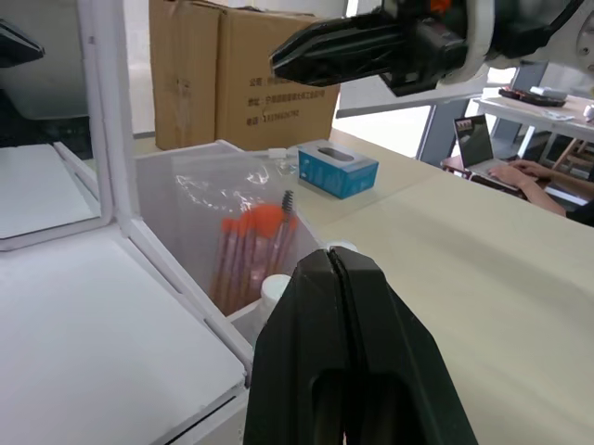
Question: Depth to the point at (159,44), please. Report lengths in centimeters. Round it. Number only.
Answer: 52

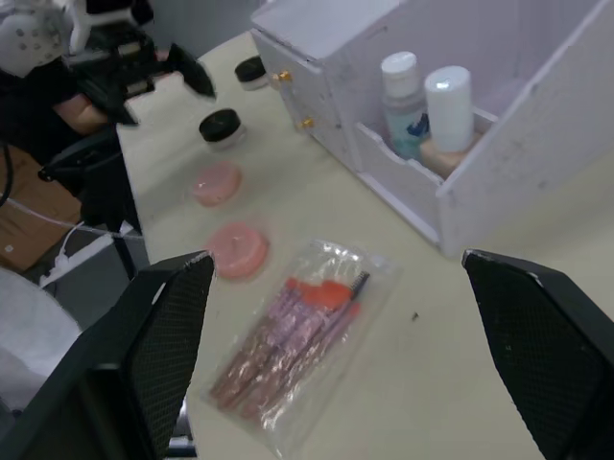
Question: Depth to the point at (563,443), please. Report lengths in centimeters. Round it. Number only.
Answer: 7

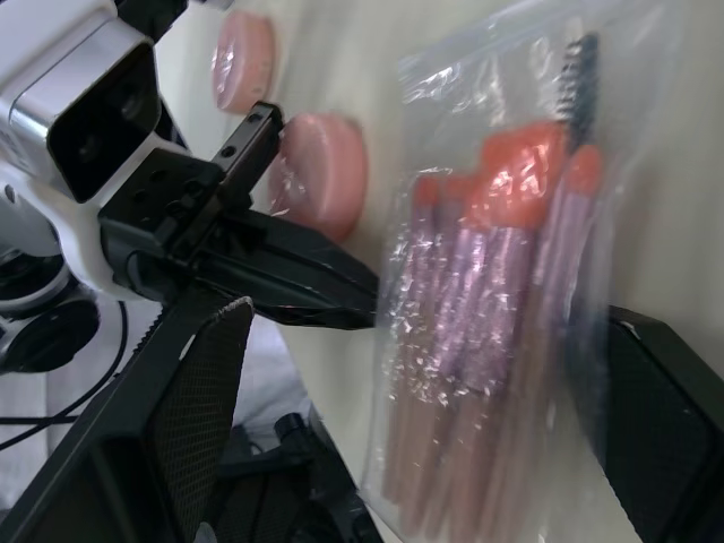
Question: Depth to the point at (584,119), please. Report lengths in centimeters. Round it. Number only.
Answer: 9

